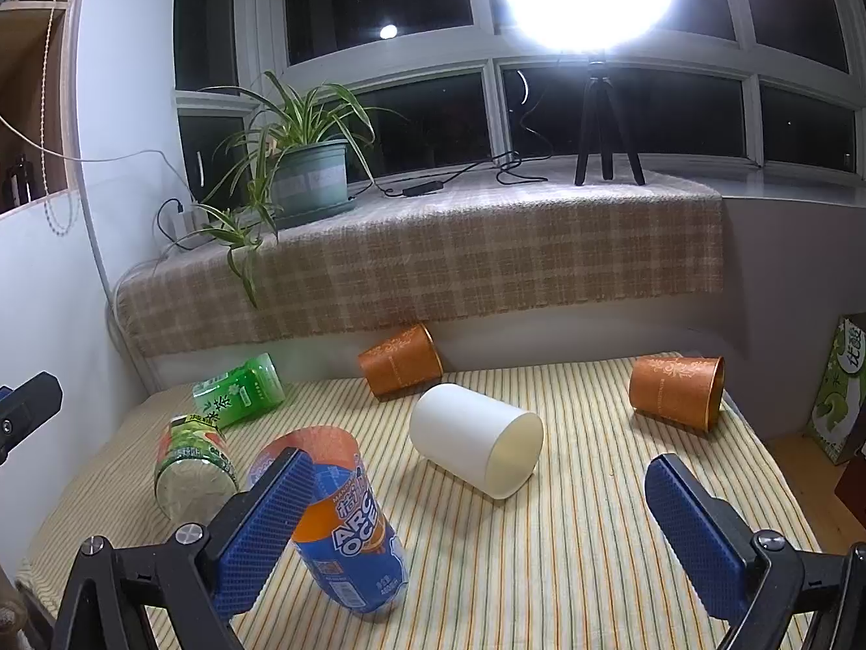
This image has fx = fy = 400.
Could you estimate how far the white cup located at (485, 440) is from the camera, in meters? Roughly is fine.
Its depth is about 0.28 meters.
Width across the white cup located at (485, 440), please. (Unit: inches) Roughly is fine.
Just about 3 inches.
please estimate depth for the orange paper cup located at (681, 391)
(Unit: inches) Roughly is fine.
Around 13 inches.
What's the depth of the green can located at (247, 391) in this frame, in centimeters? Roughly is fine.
The camera is 42 centimeters from the green can located at (247, 391).
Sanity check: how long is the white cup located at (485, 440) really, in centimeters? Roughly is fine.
I make the white cup located at (485, 440) about 11 centimeters.
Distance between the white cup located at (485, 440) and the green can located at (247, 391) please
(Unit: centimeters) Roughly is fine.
Just about 32 centimeters.
